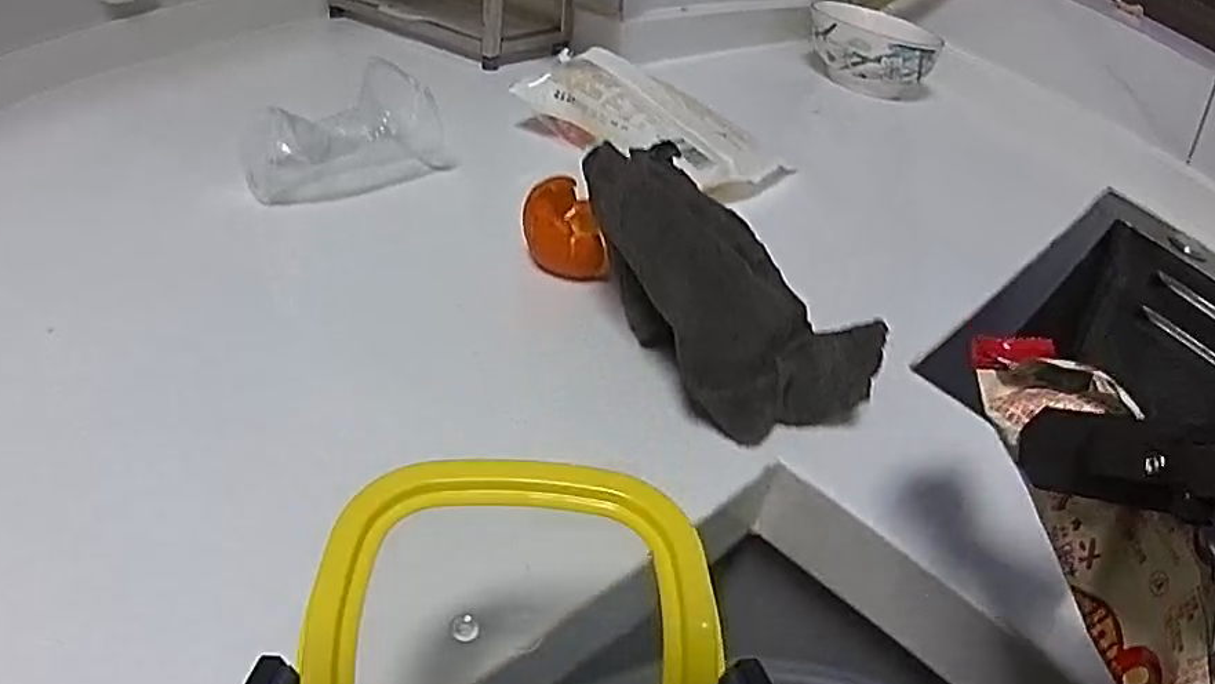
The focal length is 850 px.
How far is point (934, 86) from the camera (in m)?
0.67
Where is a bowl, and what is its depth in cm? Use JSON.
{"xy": [877, 47], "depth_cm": 56.3}
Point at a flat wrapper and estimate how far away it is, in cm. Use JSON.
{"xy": [644, 117], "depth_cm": 42.2}
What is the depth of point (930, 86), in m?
0.67
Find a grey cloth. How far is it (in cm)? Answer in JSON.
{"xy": [715, 309], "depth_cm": 28.1}
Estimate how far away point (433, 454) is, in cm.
27.3
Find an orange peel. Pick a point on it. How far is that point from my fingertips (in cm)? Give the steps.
Where the fingertips would meet: pixel (508, 680), depth ~ 13.1 cm
Orange peel: pixel (563, 228), depth ~ 33.7 cm
Ahead = object depth - fingertip depth = 33.7 - 13.1 = 20.6 cm
Right of the fingertips ~ 2.2 cm
Down from the fingertips ~ -13.0 cm
Straight-line distance = sqrt(ahead**2 + right**2 + down**2) = sqrt(20.6**2 + 2.2**2 + (-13.0)**2) = 24.5 cm
